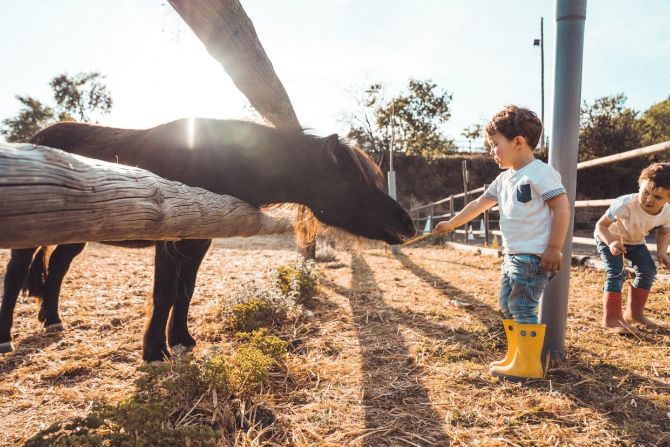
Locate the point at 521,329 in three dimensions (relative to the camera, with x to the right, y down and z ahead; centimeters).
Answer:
(112, 63, 212)

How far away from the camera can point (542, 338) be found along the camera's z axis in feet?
6.84

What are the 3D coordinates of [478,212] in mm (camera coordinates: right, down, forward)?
(1115, -82, 2752)

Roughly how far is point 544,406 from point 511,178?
1332 millimetres

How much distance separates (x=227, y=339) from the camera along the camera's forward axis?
305 cm

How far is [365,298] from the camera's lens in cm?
454

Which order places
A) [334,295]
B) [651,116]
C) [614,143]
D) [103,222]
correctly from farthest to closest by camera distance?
[651,116] > [614,143] > [334,295] > [103,222]

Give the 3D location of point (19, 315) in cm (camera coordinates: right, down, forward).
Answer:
(-328, 96, 369)

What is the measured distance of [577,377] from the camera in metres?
2.13

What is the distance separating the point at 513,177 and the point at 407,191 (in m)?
21.5

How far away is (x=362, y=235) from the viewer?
2.85 metres

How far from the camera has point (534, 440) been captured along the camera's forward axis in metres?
1.54

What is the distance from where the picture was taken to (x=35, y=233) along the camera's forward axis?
952 mm

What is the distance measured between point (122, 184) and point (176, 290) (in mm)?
1530

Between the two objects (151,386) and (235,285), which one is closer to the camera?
(151,386)

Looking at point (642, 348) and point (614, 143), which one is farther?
point (614, 143)

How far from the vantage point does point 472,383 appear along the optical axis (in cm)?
211

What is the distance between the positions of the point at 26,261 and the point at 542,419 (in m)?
4.01

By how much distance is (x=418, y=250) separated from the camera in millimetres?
10477

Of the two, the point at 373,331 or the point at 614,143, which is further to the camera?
the point at 614,143

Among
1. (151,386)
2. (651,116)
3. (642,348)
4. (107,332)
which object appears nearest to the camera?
(151,386)

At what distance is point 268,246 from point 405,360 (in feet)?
32.4

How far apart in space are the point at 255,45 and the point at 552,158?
8.84 ft
